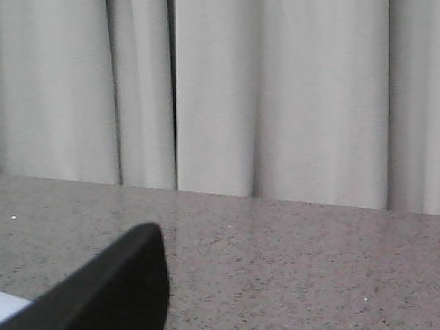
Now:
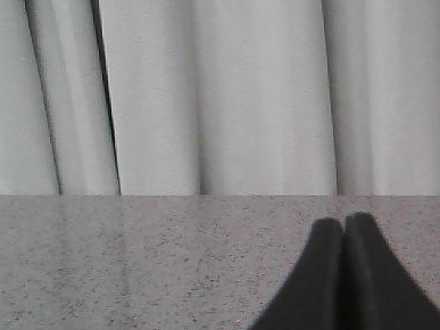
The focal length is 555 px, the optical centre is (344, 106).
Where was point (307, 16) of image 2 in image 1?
[372, 29]
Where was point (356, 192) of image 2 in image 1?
[405, 209]
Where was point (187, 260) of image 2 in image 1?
[238, 260]
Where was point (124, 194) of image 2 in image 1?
[181, 189]
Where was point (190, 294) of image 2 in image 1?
[241, 294]
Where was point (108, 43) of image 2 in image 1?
[179, 43]
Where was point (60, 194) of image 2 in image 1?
[121, 184]
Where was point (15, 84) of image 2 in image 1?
[89, 76]
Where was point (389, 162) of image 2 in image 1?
out of view
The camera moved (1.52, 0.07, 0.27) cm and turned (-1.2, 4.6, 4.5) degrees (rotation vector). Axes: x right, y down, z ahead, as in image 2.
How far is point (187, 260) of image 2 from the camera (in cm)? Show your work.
In image 1: (238, 260)
Lens distortion: small
Without the rotation = (238, 260) rotated by (1.2, -4.6, -4.5) degrees = (204, 260)
Parallax in x = 204 - 187 = 17 px
Pixels from centre = 204 - 344 = -140 px
Depth = (focal length * move right - pixels from centre * move ahead) / parallax = (555 * 1.52 - (-140) * 0.27) / 17 = (843.6 - (-37.8)) / 17 = 881.4 / 17 = 51.8 cm
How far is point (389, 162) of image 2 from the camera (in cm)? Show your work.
In image 1: out of view, so can't triangulate
Depth: about 66.9 cm
